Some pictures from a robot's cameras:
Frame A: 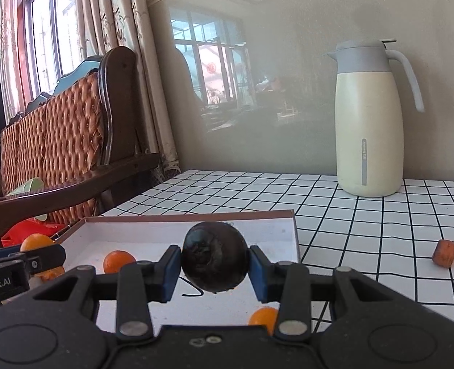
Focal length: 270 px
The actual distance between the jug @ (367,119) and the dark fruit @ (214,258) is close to 382 millimetres.
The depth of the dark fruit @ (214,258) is 129 millimetres.
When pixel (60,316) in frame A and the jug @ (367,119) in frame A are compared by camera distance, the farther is the jug @ (367,119) in frame A.
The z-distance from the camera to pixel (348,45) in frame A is 375 millimetres.
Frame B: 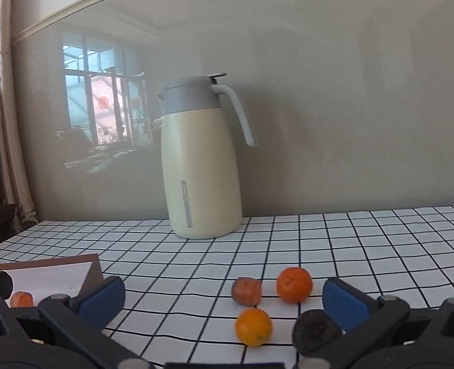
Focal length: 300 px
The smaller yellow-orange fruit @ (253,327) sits 241 millimetres from the camera.
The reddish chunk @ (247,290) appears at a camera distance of 305 millimetres.
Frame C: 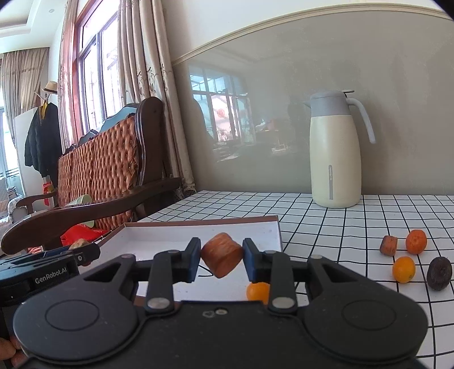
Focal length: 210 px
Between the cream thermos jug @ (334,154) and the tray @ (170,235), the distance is 394 millimetres.
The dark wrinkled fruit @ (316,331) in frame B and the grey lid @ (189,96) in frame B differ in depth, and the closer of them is the dark wrinkled fruit.
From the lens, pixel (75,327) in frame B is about 66 millimetres away.
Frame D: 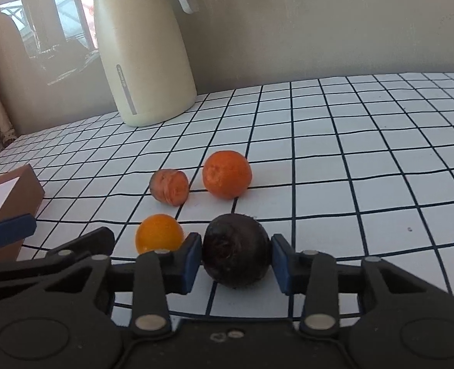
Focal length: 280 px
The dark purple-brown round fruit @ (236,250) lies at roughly 131 millimetres from the camera.
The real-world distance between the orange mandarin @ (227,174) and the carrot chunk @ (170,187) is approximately 49 millimetres.
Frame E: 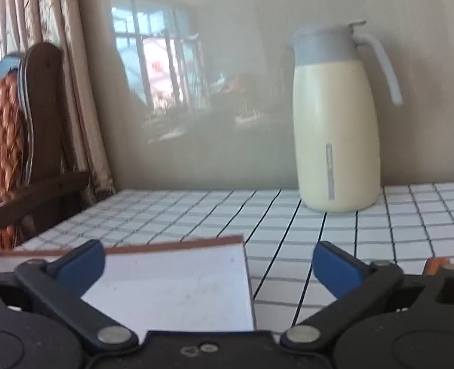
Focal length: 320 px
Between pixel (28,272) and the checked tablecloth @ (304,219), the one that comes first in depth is pixel (28,272).
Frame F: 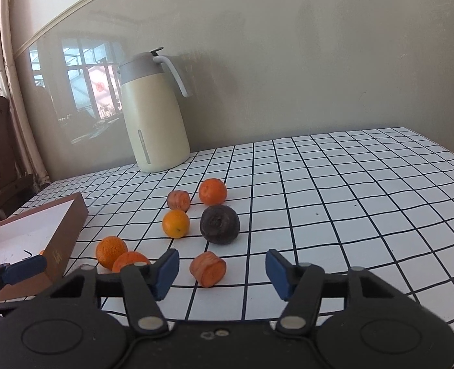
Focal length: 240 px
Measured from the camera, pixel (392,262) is 174 millimetres away.
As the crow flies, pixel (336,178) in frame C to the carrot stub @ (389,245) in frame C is 220 millimetres.
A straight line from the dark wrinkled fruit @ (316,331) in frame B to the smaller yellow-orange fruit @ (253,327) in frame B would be 54 millimetres long.
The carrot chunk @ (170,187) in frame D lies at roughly 232 millimetres from the camera.
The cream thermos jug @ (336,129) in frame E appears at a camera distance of 417 millimetres.
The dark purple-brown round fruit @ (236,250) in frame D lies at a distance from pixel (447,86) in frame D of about 421 millimetres.
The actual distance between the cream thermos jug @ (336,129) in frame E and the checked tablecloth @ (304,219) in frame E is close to 135 millimetres.
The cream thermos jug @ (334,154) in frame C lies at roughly 416 millimetres from the camera.
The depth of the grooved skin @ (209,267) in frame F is 195 millimetres.
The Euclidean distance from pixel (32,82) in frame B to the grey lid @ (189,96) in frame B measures 543 millimetres.
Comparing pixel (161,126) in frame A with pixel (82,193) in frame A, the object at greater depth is pixel (161,126) in frame A.
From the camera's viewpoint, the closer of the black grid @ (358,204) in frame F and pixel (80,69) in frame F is the black grid @ (358,204) in frame F.
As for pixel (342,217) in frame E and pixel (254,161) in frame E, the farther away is pixel (254,161) in frame E.
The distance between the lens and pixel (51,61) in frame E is 651 millimetres.
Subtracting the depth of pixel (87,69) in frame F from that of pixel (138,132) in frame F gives -92 millimetres.
